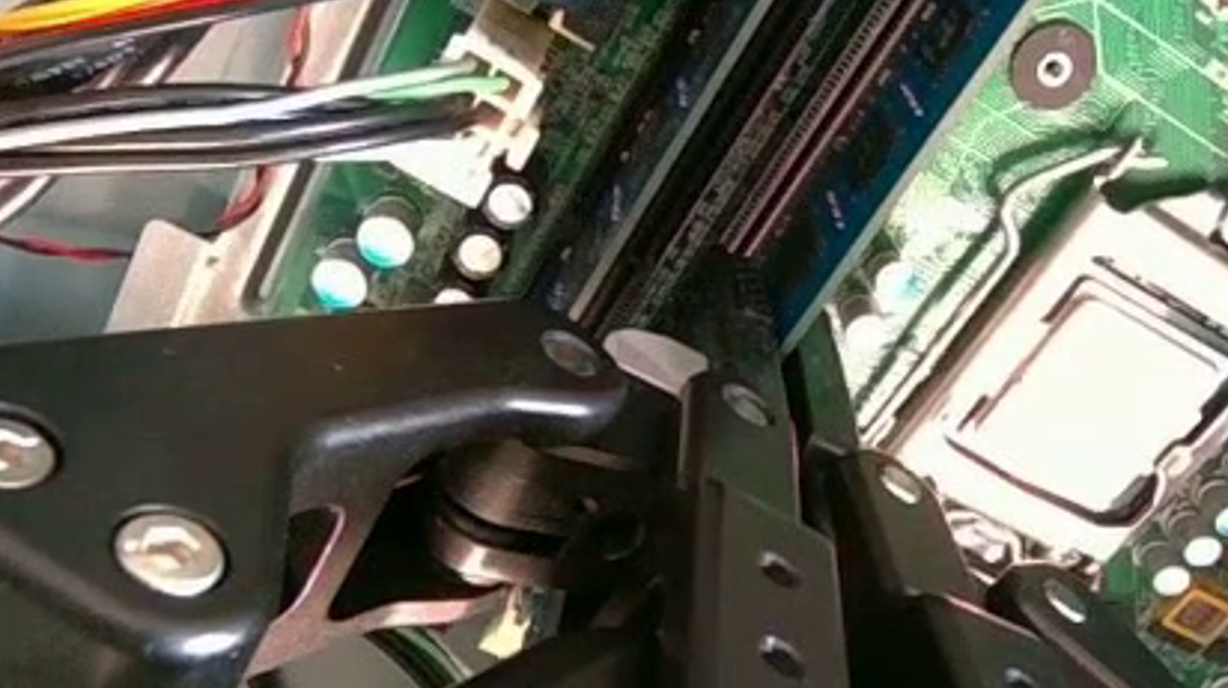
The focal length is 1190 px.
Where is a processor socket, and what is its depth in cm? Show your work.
Position in the image: (1137, 341)
Endpoints: (973, 508), (1223, 248)
Span in pixels = √((1223 - 973)² + (508 - 248)²) = 361 px
True span ≈ 5.5 cm
Depth = focal length × true span / span in pixels = 1190 × 5.5 / 361 = 18.1 cm
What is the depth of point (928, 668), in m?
0.100
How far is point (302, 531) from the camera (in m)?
0.094
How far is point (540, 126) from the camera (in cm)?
15.9
